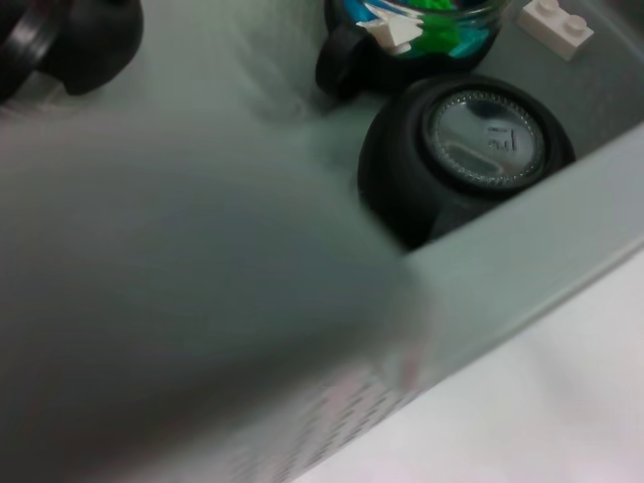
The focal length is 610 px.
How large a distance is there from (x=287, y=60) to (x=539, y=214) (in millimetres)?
222

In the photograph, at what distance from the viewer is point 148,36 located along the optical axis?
0.263 metres

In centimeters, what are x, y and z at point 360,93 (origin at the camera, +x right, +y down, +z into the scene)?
(1.9, -6.4, 25.6)

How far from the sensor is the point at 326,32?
0.274m

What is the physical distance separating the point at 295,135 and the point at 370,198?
0.051 metres

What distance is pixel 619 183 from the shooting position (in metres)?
0.061

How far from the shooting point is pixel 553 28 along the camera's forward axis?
278mm

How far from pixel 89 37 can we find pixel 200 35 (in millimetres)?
75

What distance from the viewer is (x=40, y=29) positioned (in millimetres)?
181

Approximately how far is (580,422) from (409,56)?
144 millimetres

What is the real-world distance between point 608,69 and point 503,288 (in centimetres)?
26.6

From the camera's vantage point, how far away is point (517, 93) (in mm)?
206

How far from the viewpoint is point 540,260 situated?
0.056m

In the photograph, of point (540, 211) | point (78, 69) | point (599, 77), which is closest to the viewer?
point (540, 211)

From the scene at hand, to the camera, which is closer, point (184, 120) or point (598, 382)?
point (598, 382)

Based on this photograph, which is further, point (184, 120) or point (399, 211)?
point (184, 120)

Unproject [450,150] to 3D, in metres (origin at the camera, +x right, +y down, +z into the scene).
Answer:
(0.043, -0.030, 0.195)

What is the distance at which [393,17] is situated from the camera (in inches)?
9.00

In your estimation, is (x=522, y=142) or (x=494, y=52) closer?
(x=522, y=142)

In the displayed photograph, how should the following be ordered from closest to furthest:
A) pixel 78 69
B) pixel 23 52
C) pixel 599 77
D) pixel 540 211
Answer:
pixel 540 211 → pixel 23 52 → pixel 78 69 → pixel 599 77

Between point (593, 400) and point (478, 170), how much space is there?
0.292 ft

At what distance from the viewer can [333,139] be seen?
246 mm

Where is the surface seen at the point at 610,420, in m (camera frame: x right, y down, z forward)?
(0.098, 0.058, 0.206)
